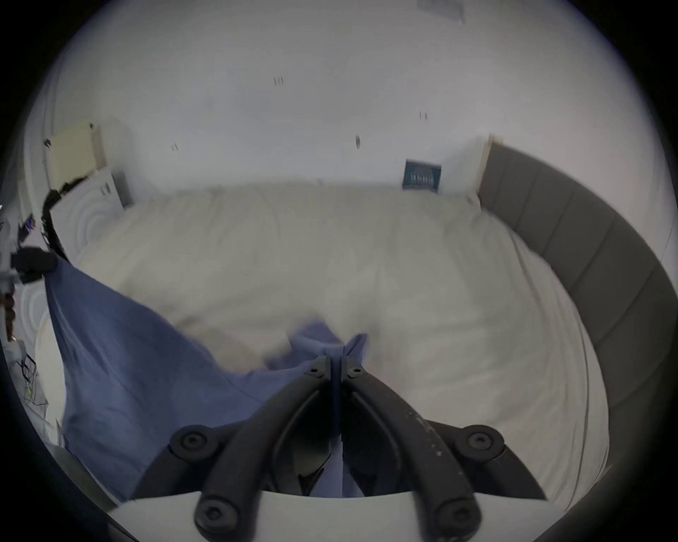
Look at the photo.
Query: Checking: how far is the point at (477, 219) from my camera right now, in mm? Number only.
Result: 606
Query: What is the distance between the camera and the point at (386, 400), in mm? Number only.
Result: 64
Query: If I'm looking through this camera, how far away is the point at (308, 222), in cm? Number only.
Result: 52.6
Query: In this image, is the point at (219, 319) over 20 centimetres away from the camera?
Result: Yes
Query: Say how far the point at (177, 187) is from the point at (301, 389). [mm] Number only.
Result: 1331
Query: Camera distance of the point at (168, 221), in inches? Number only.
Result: 21.7
